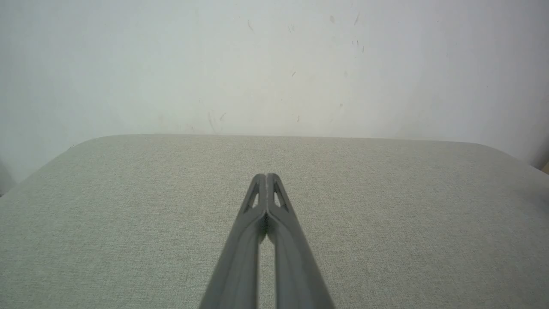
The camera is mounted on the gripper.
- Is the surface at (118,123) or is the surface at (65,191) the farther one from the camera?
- the surface at (118,123)
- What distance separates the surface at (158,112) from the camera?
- 24.2in
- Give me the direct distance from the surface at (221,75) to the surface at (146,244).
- 18.0in
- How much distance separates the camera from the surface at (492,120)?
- 27.6in
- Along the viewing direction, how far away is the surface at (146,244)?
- 8.9in
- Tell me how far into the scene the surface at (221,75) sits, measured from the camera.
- 22.5in
